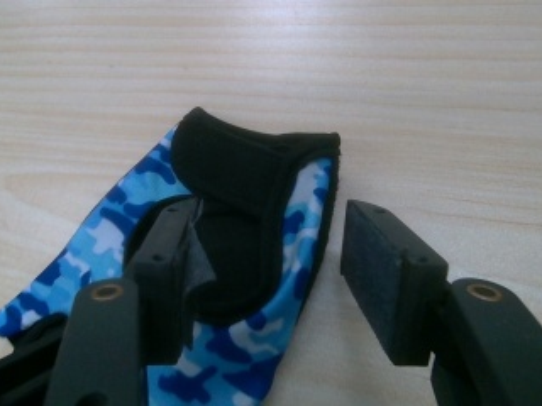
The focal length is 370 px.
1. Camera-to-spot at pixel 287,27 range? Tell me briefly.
The depth of the spot at pixel 287,27 is 17.3 centimetres.
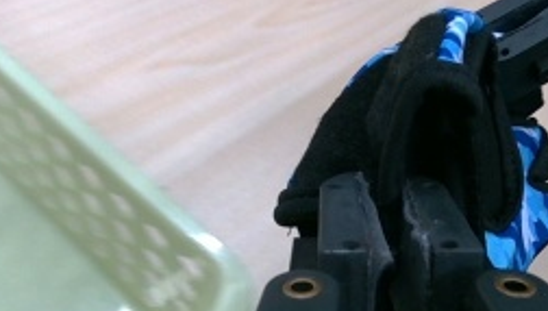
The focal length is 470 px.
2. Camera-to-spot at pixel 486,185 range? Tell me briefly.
The depth of the spot at pixel 486,185 is 9.6 centimetres.
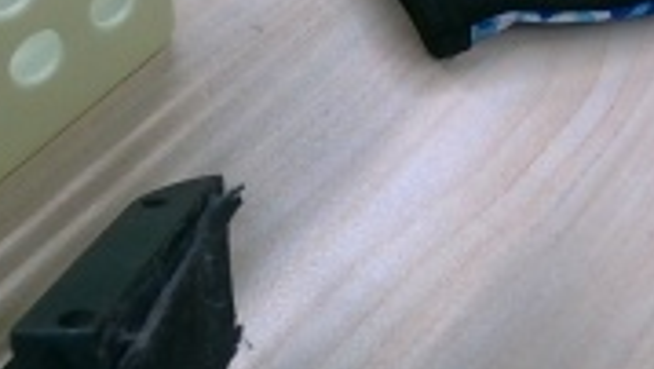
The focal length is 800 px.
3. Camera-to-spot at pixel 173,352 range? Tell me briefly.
The depth of the spot at pixel 173,352 is 8.2 centimetres.
